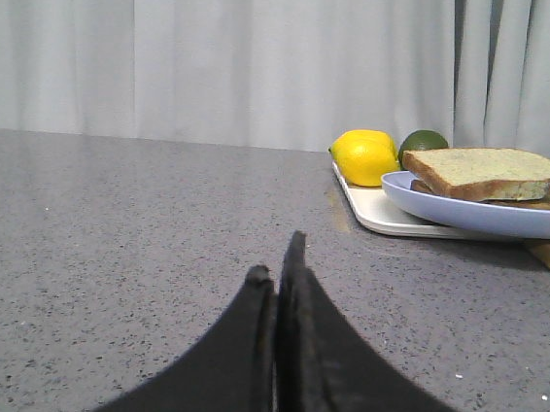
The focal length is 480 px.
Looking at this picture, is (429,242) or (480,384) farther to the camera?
(429,242)

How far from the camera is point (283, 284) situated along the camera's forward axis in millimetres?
116

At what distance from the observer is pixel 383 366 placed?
73mm

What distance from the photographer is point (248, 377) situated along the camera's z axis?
6.6 cm

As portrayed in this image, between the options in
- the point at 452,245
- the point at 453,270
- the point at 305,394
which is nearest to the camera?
the point at 305,394

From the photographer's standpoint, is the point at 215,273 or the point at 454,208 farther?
the point at 454,208

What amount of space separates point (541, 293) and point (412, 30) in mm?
498

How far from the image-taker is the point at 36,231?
414 mm

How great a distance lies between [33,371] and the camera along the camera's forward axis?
25.0cm

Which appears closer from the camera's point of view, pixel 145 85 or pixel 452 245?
pixel 452 245

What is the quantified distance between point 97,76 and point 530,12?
26.81 inches

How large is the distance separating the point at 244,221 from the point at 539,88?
58.1 centimetres

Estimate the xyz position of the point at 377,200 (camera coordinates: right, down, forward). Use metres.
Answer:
(0.119, -0.006, 0.551)

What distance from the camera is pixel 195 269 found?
36.5 centimetres

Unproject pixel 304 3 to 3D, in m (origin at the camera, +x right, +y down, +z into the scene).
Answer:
(0.045, -0.305, 0.712)

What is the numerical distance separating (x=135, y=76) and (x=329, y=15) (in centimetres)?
31.4

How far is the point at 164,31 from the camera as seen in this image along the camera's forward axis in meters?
0.720

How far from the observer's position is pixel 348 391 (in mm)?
64

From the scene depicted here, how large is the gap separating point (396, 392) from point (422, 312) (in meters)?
0.278

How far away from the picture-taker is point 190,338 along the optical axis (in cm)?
28.4

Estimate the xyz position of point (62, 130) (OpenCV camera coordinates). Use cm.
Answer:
(-34.1, -12.1, 77.5)

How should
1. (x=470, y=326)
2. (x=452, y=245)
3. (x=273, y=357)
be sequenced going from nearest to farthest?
(x=273, y=357) → (x=470, y=326) → (x=452, y=245)

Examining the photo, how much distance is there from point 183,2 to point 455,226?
52.3cm
